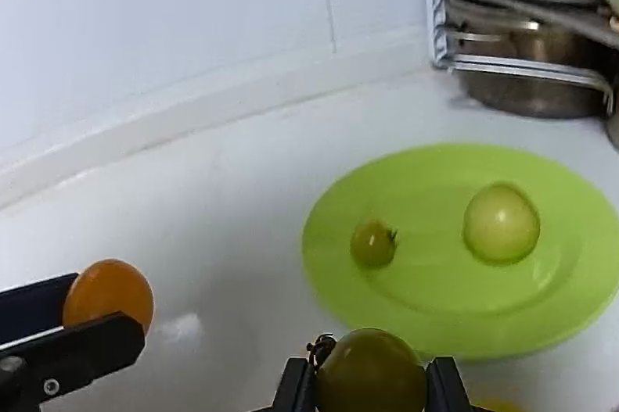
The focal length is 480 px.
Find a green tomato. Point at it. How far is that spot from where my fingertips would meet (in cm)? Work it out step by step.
Where the fingertips would meet: at (373, 373), depth ≈ 12.9 cm
Green tomato: at (499, 223), depth ≈ 28.6 cm
Ahead = object depth - fingertip depth = 28.6 - 12.9 = 15.7 cm
Right of the fingertips ≈ 7.8 cm
Down from the fingertips ≈ -4.7 cm
Straight-line distance = sqrt(ahead^2 + right^2 + down^2) = sqrt(15.7^2 + 7.8^2 + (-4.7)^2) = 18.1 cm
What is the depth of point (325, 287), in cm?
28.9
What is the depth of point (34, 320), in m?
0.143
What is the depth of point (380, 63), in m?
0.572
